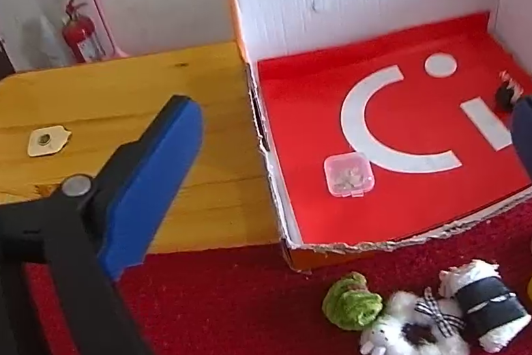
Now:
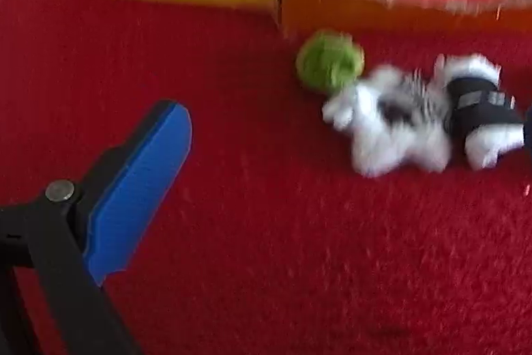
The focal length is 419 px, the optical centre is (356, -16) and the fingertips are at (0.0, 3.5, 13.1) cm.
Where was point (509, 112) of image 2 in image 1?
[511, 309]
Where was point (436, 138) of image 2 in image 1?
[456, 346]
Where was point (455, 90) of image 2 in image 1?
[463, 300]
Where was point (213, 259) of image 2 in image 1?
out of view
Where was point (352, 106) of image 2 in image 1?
[383, 343]
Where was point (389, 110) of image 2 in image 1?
[413, 335]
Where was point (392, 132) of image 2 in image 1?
[421, 353]
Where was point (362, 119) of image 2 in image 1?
[393, 350]
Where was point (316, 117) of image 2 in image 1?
[354, 353]
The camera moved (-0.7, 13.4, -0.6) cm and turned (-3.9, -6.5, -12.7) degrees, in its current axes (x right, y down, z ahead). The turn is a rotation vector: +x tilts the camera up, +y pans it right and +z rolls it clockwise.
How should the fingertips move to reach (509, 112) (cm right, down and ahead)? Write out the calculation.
Same point in image 1: (511, 309)
Lens distortion: too large to triangulate
Estimated depth ≈ 19.2 cm
Right of the camera ≈ 7.6 cm
Down from the camera ≈ 6.4 cm
Offset = (right, down, depth) − fingertips = (7.6, 6.4, 19.2) − (0.0, 3.5, 13.1) = (7.6, 2.9, 6.1) cm
Between the fingers? no
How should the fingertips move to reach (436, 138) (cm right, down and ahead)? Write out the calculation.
Same point in image 1: (456, 346)
Lens distortion: too large to triangulate
Estimated depth ≈ 18.3 cm
Right of the camera ≈ 3.7 cm
Down from the camera ≈ 7.2 cm
Offset = (right, down, depth) − fingertips = (3.7, 7.2, 18.3) − (0.0, 3.5, 13.1) = (3.7, 3.7, 5.2) cm
Between the fingers? no
